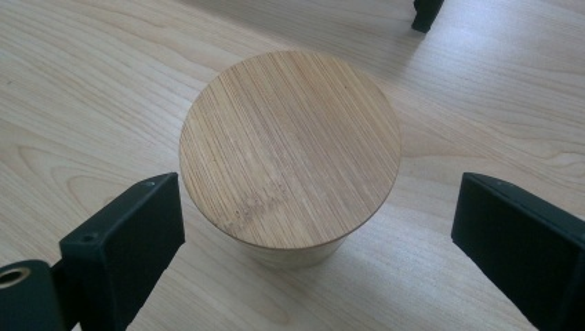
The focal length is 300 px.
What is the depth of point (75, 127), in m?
0.217
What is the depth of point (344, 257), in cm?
18.6
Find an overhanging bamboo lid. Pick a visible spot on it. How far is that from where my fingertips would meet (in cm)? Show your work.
Where the fingertips would meet: pixel (315, 183), depth ≈ 11.2 cm
Overhanging bamboo lid: pixel (290, 138), depth ≈ 10.0 cm
Forward = object depth - fingertip depth = 10.0 - 11.2 = -1.2 cm
Right of the fingertips ≈ -0.9 cm
Down from the fingertips ≈ -1.6 cm
Distance = sqrt(forward^2 + right^2 + down^2) = sqrt((-1.2)^2 + (-0.9)^2 + (-1.6)^2) = 2.2 cm
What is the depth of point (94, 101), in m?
0.222
